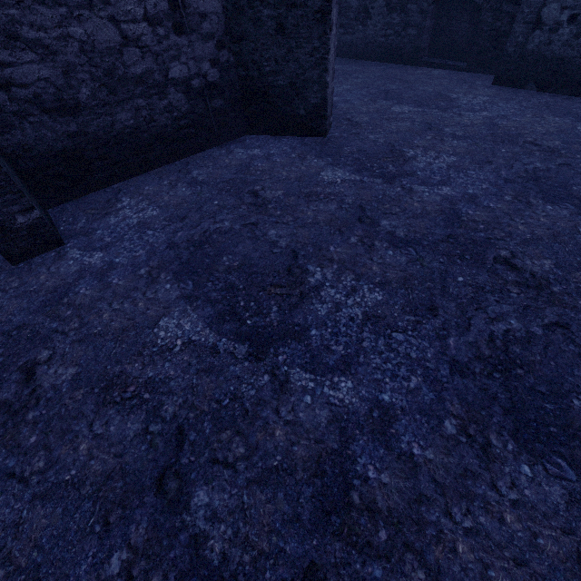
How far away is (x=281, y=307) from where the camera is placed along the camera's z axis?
286cm

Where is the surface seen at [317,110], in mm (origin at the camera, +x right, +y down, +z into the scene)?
(489, -3291, 5305)

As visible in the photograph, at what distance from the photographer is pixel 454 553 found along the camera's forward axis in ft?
5.26

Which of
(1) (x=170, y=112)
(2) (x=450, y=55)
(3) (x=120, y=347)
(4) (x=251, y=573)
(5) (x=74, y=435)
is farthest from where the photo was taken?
(2) (x=450, y=55)

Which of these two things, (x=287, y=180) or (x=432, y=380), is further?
(x=287, y=180)

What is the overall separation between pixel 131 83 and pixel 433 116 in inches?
219

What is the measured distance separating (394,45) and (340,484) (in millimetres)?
11568

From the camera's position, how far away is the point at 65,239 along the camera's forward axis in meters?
3.90

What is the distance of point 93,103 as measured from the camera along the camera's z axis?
4.15 metres

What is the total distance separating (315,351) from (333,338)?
0.21 metres

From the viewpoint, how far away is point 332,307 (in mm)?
2814

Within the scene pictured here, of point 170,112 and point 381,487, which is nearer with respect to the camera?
point 381,487

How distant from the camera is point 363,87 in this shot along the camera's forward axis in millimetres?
7672

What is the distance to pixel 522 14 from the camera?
20.1 ft

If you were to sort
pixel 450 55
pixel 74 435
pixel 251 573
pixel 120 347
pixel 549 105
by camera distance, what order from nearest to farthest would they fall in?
pixel 251 573 → pixel 74 435 → pixel 120 347 → pixel 549 105 → pixel 450 55

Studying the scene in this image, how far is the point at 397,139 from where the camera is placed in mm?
5328

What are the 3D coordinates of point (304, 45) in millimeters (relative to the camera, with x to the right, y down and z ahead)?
(226, -3935, 4672)

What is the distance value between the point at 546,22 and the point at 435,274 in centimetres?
711

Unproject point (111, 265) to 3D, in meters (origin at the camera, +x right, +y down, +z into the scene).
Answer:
(-2.14, -0.30, 3.46)

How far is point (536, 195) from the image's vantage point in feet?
12.6

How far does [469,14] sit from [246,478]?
11310 millimetres

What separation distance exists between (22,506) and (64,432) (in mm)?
448

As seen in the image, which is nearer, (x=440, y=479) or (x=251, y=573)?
(x=251, y=573)
